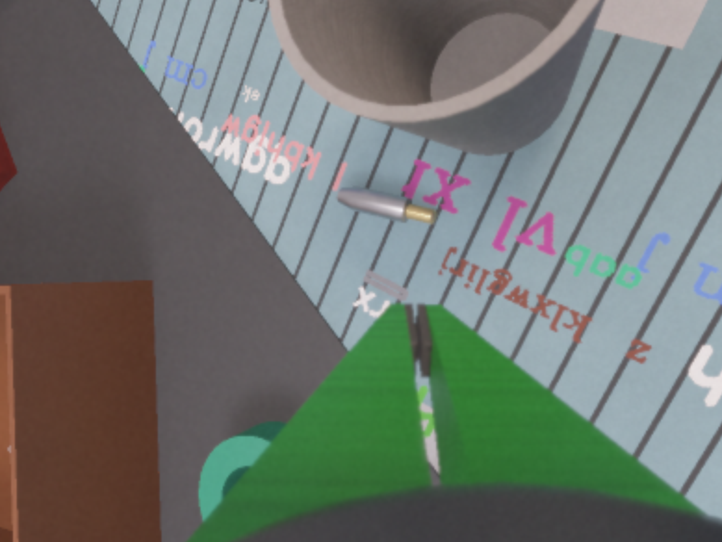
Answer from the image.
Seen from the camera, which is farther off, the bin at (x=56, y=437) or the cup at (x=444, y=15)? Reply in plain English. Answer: That's the bin.
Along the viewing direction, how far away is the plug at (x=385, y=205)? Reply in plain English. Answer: That's 174 mm.
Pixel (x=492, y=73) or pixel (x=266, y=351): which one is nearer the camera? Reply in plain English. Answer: Pixel (x=492, y=73), by the look of it.
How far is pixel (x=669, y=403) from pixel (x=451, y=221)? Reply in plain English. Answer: Close to 90 mm.
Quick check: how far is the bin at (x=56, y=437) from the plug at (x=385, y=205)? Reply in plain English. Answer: My estimate is 158 mm.
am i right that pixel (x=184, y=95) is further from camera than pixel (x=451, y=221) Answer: yep
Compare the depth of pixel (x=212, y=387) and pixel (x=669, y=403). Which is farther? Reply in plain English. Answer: Pixel (x=212, y=387) is the farther one.
